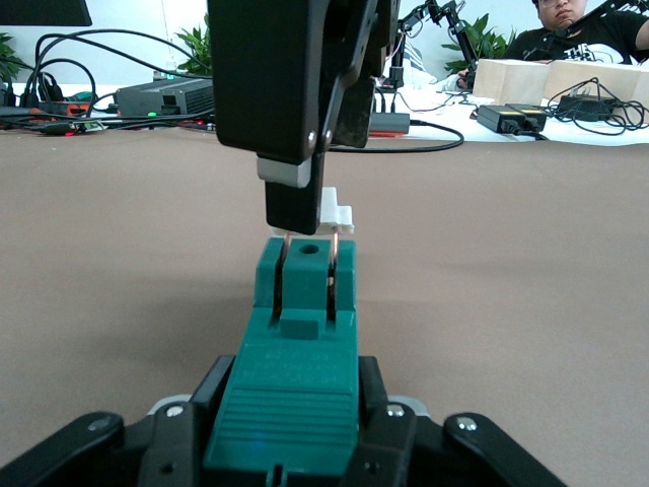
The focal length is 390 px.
Can you tell how far the load switch located at (295, 355) is from the camera? Depth: 0.139 m.
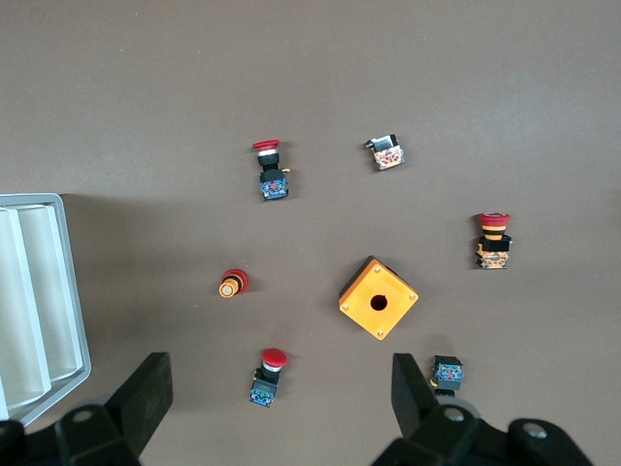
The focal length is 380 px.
Can you tell how far the red-capped button located at (269, 378) is from the camera? Depth: 0.552 m.
